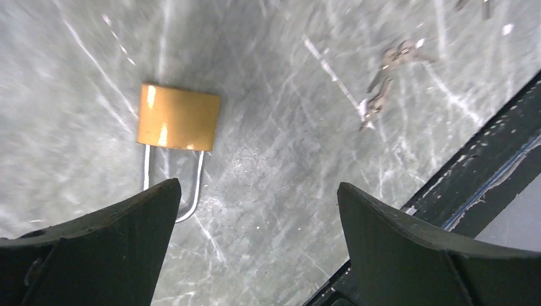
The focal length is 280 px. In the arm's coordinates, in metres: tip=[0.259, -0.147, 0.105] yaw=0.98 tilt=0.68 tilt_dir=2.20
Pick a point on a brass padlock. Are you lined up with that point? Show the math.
Brass padlock: pixel (178, 118)
Where the gripper would land if lowered vertically: (233, 147)
Error right in the image ≈ -0.043 m
Error up in the image ≈ 0.029 m
Image right, in the arm's axes = (cos(yaw), sin(yaw)) = (cos(0.98), sin(0.98)) = (0.557, 0.830)
Image up, in the arm's axes = (-sin(yaw), cos(yaw)) = (-0.830, 0.557)
Move = error right × image right + error up × image up = -0.043 × (0.557, 0.830) + 0.029 × (-0.830, 0.557) = (-0.048, -0.020) m
Goal = tip + move = (0.259, -0.147) + (-0.048, -0.020) = (0.211, -0.167) m
Length of the move = √((-0.048)² + (-0.020)²) = 0.052 m
Lined up (within 0.02 m)? 0.052 ≥ 0.02, so no
